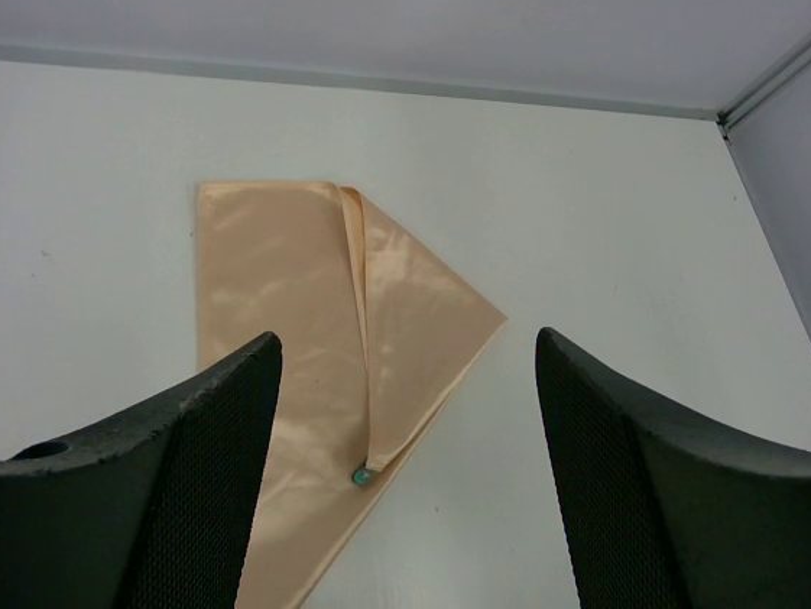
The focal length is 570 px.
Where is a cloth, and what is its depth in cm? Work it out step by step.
Pixel: (301, 261)
Edges: (350, 188), (350, 534)
Size in the image = 534 − 188 = 346 px
True size ≈ 35.0 cm
Distance = focal length × true size / size in the image = 570 × 35.0 / 346 = 57.7 cm
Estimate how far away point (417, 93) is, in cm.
74.0
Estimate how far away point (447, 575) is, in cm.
50.8
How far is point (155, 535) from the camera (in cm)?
7.7
